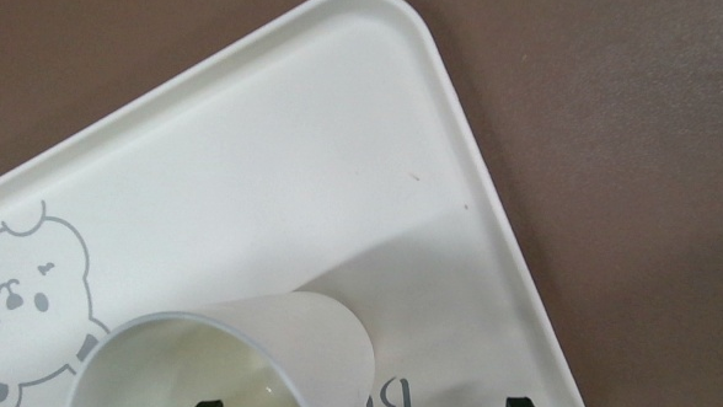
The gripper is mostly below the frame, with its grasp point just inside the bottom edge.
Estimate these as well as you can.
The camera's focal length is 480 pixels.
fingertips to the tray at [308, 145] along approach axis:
0.04 meters
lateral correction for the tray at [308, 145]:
left
